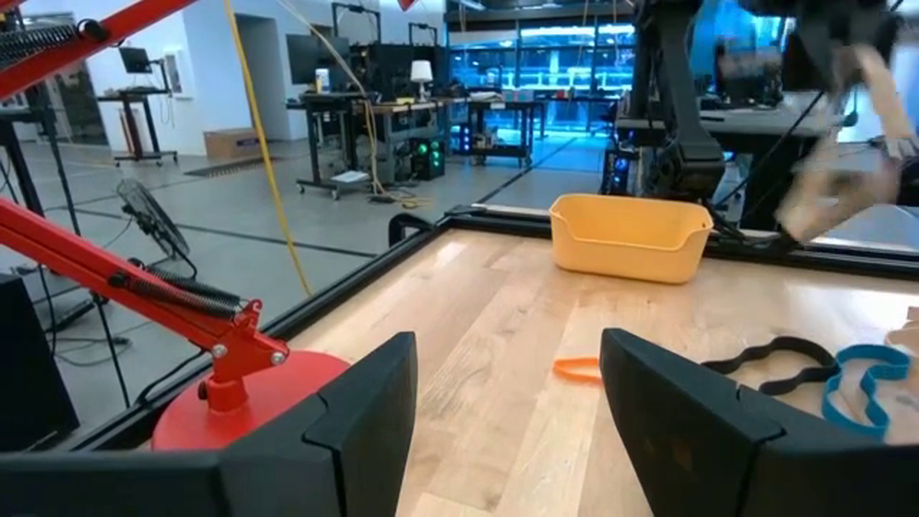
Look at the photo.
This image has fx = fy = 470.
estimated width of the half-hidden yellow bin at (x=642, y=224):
18 centimeters
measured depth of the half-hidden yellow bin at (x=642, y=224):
69 centimeters
